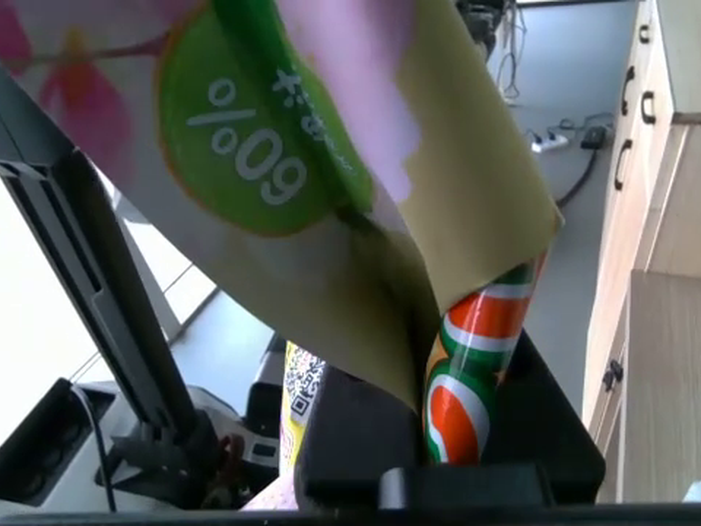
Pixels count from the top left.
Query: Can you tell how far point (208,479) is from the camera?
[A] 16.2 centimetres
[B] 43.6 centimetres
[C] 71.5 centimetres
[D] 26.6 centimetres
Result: B
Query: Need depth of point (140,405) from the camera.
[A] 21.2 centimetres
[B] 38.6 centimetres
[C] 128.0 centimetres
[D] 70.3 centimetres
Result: B
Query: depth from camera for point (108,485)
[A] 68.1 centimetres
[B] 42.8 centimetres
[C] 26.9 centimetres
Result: B
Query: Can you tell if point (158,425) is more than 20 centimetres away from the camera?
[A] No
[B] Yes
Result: B
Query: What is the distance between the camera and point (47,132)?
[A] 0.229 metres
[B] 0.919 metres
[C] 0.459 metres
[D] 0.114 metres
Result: A
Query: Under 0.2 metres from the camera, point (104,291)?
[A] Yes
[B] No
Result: B
